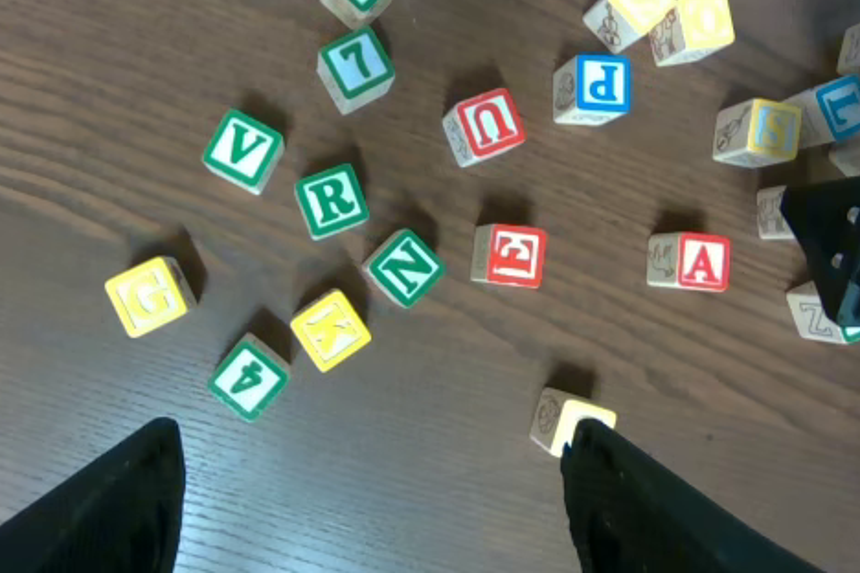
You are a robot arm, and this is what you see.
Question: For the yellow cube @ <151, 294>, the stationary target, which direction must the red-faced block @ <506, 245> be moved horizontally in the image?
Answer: left

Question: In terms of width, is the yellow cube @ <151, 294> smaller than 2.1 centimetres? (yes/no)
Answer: no

